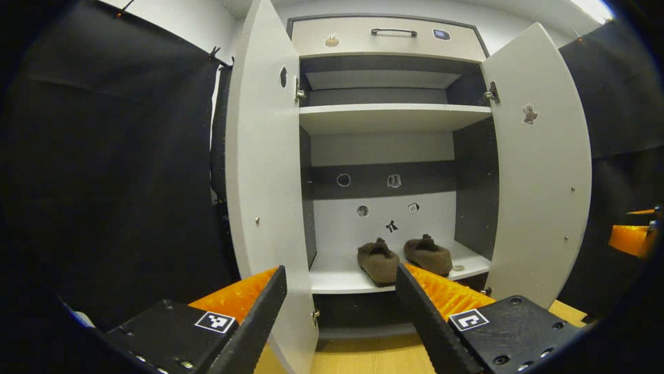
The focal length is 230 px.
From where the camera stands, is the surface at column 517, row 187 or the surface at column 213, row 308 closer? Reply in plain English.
The surface at column 213, row 308, I think.

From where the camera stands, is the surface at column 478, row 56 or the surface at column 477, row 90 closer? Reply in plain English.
The surface at column 478, row 56, I think.

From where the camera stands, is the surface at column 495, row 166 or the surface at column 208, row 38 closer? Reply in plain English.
The surface at column 495, row 166, I think.

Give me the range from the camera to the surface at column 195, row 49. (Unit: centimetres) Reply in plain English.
I'd say 71.5 cm.

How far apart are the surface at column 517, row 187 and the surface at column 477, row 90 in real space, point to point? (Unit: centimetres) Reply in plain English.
That's roughly 31.4 cm.

